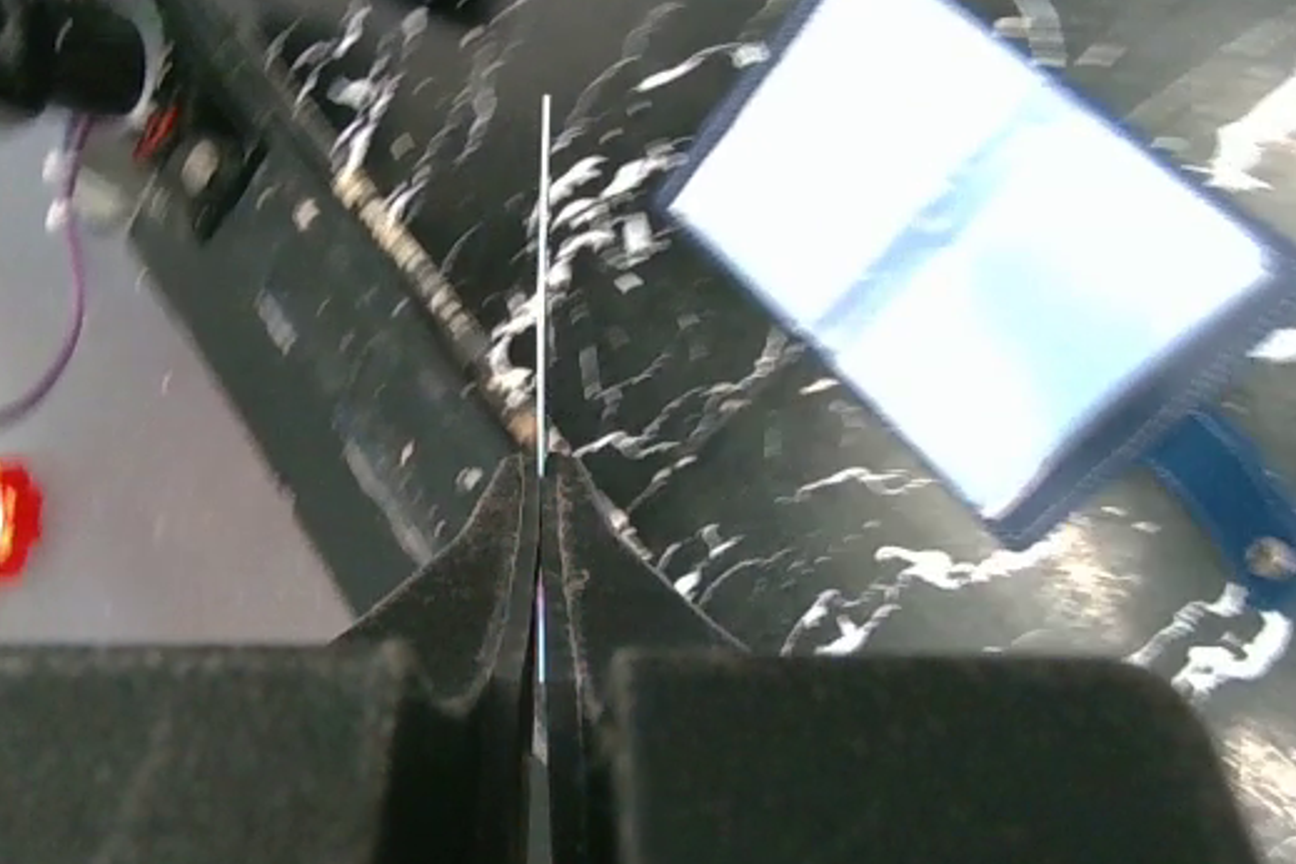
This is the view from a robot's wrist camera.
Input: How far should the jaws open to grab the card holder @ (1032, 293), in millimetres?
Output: The estimated width of the card holder @ (1032, 293) is 99 millimetres.
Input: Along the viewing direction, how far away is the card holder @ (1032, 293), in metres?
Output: From the viewpoint of this photo, the card holder @ (1032, 293) is 0.262 metres away.
